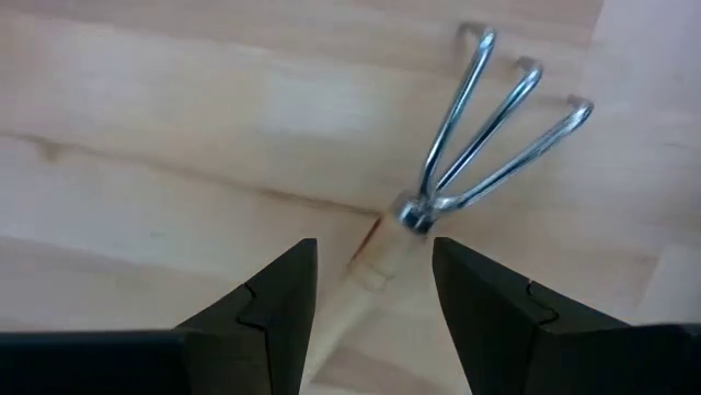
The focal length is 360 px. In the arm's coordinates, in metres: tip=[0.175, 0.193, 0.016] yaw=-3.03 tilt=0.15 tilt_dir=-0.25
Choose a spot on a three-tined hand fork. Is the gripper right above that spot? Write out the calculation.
Three-tined hand fork: pixel (398, 234)
Going straight down, the gripper lands at: (385, 232)
Offset right in the picture ~ 0.005 m
Offset up in the picture ~ -0.001 m
Picture right, in the arm's axes = (cos(yaw), sin(yaw)) = (cos(-3.03), sin(-3.03)) = (-0.994, -0.111)
Picture up, in the arm's axes = (-sin(yaw), cos(yaw)) = (0.111, -0.994)
Move = offset right * picture right + offset up * picture up = 0.005 * (-0.994, -0.111) + (-0.001) * (0.111, -0.994) = (-0.005, 0.000) m
Goal = tip + move = (0.175, 0.193) + (-0.005, 0.000) = (0.170, 0.193) m
Length of the move = sqrt((-0.005)**2 + 0.000**2) = 0.005 m
Lined up (within 0.02 m)? 0.005 < 0.02, so yes
